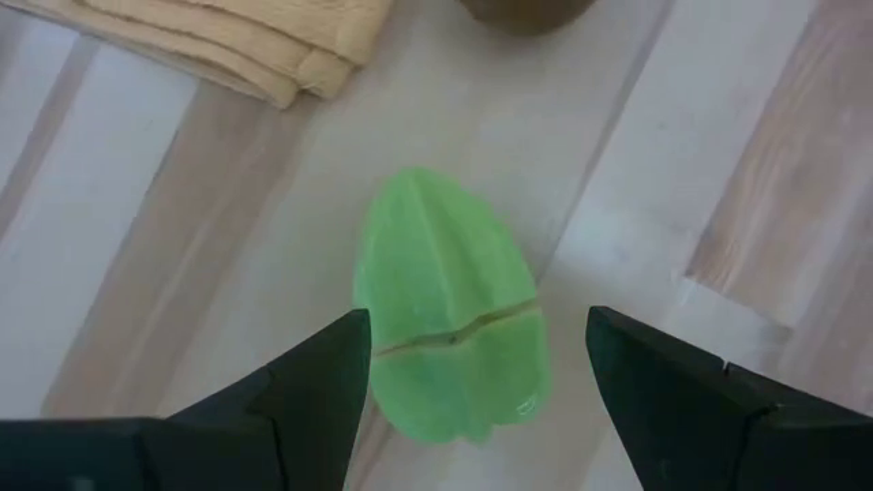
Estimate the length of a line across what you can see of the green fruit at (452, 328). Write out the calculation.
True span: about 7.3 cm
Edges: (422, 168), (473, 439)
Span in the image = sqrt((473 - 422)^2 + (439 - 168)^2) = 276 px
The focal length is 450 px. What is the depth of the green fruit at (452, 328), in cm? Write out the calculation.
Distance = focal length * true span / span in the image = 450 * 7.3 / 276 = 11.9 cm
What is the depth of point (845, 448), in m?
0.046
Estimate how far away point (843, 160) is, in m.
0.151
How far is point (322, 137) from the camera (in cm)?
14.9
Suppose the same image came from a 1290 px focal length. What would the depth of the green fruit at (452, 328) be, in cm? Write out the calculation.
Distance = focal length * true span / span in the image = 1290 * 7.3 / 276 = 34.1 cm
